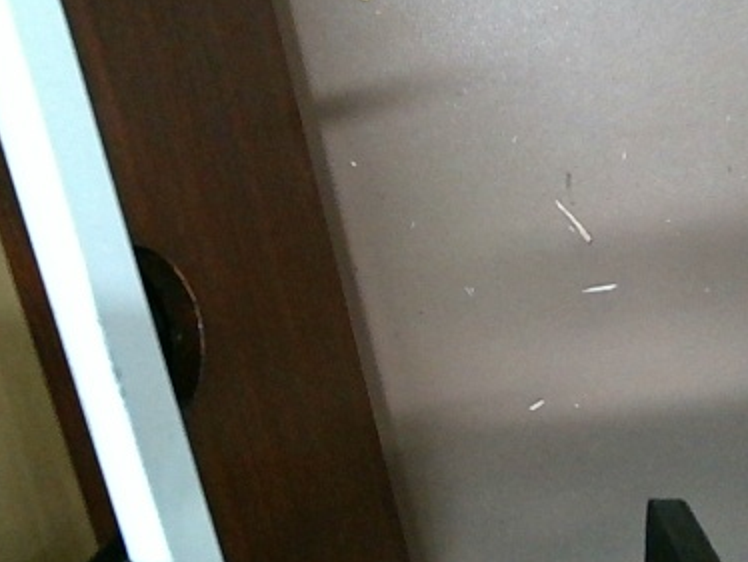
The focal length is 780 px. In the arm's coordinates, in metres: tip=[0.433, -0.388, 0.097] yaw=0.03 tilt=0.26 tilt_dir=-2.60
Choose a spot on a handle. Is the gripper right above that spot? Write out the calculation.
Handle: pixel (45, 195)
Where the gripper would land: (506, 342)
Gap right in the picture: about -0.041 m
Gap up in the picture: about 0.077 m
Picture right, in the arm's axes = (cos(yaw), sin(yaw)) = (cos(0.03), sin(0.03)) = (1.000, 0.030)
Picture up, in the arm's axes = (-sin(yaw), cos(yaw)) = (-0.030, 1.000)
Move = gap right * picture right + gap up * picture up = -0.041 * (1.000, 0.030) + 0.077 * (-0.030, 1.000) = (-0.043, 0.076) m
Goal = tip + move = (0.433, -0.388) + (-0.043, 0.076) = (0.390, -0.312) m
Length of the move = sqrt((-0.043)^2 + 0.076^2) = 0.087 m
Lined up (within 0.02 m)? 0.087 >= 0.02, so no
